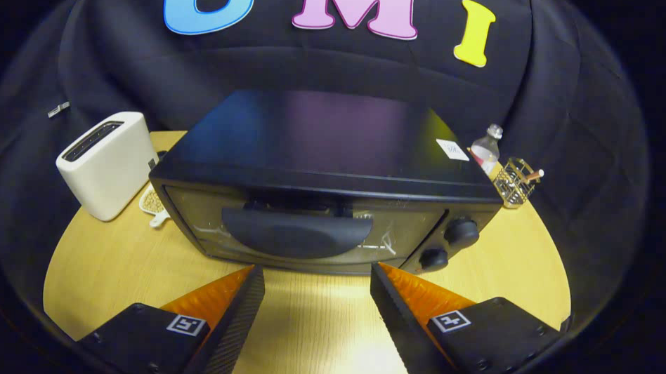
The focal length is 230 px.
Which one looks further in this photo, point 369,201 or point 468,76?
point 468,76

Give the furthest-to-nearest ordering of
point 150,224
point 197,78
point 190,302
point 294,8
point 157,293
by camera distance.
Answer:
point 197,78, point 294,8, point 150,224, point 157,293, point 190,302

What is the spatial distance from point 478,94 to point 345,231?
0.863 meters

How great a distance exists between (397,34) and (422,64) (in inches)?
5.48

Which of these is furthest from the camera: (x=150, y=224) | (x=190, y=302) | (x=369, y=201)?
(x=150, y=224)

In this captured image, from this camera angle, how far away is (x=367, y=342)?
8.31 inches

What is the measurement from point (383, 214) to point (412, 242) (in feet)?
0.216

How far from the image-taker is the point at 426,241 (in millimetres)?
208

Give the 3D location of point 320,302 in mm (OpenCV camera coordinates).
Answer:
(-13, 166, 253)

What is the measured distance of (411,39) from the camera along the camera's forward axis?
536mm

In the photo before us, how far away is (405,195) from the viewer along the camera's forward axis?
0.165 meters

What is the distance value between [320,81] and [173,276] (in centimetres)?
68.0

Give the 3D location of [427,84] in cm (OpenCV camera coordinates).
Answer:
(32.6, -38.8, 65.5)

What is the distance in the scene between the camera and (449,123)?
2.530 feet

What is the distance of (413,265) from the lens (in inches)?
10.05

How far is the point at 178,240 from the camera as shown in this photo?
0.949ft

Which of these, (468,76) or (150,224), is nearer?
(150,224)

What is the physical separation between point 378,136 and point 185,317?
230mm

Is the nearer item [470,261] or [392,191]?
[392,191]

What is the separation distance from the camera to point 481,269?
298 mm

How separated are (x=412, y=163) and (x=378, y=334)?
0.757ft

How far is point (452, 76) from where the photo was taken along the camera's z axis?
2.067 ft

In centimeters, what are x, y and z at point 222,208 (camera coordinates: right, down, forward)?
(-9.1, 2.2, 17.5)
